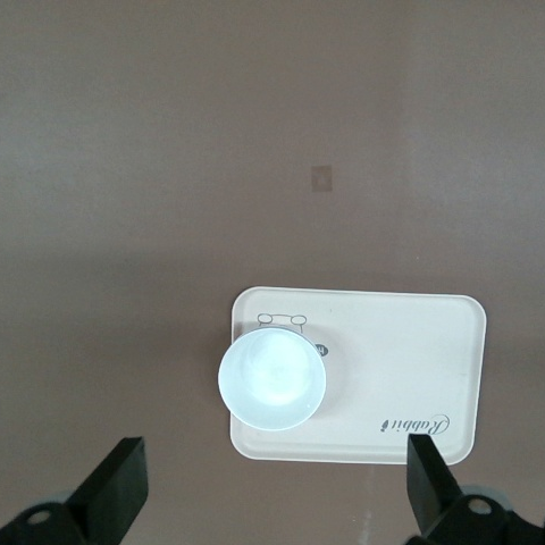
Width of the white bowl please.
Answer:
118mm.
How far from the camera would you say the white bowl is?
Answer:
528mm.
